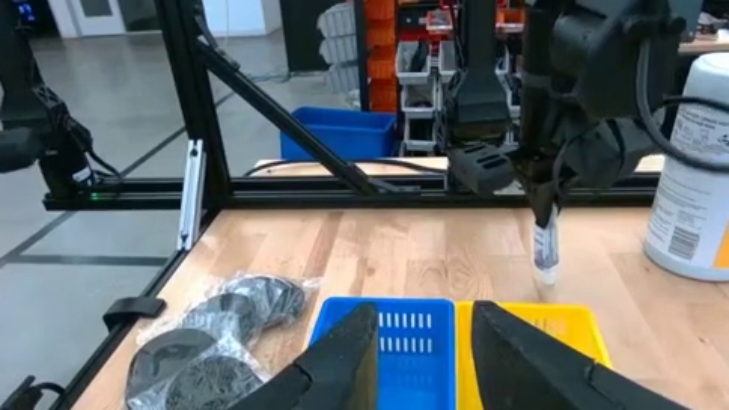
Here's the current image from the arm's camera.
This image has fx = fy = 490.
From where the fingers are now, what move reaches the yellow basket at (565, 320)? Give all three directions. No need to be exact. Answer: 146 mm right, 150 mm down, 258 mm forward.
